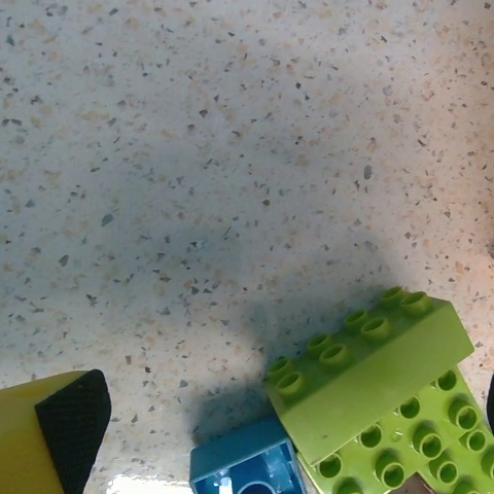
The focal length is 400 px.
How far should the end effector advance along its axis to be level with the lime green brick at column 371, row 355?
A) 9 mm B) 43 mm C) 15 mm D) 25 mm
D) 25 mm
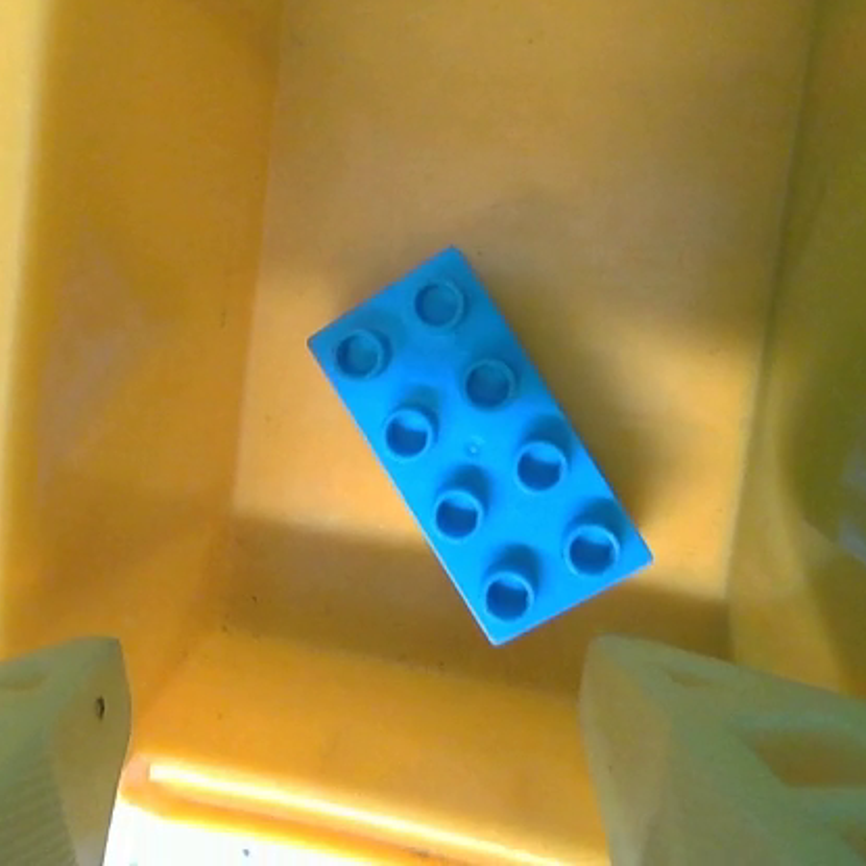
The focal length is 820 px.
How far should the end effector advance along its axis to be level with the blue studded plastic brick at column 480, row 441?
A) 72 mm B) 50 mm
B) 50 mm
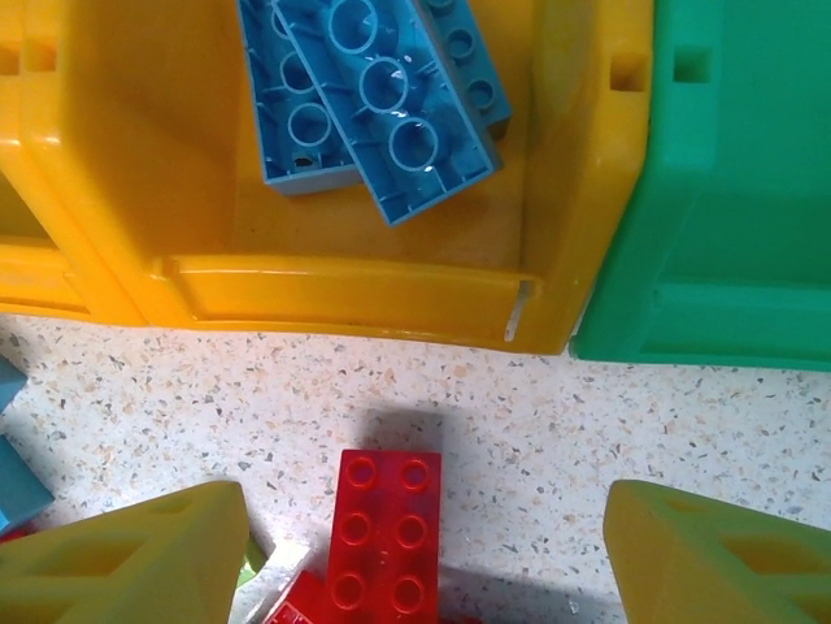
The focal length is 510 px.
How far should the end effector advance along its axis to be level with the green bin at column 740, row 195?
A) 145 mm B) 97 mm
B) 97 mm
